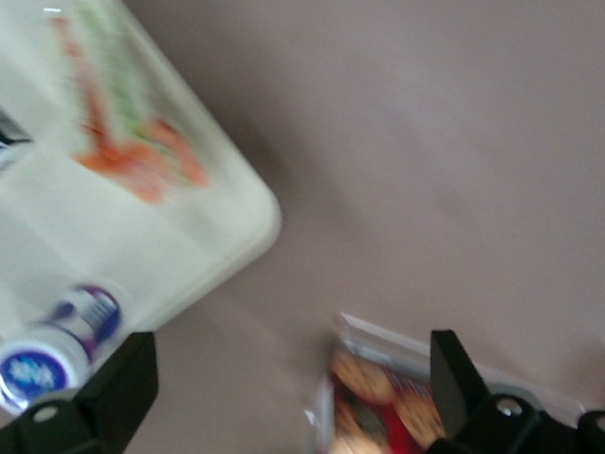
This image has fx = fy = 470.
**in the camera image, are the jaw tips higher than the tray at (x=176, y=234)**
Nope

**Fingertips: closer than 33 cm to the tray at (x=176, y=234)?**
Yep

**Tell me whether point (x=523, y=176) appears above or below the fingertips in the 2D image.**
Above

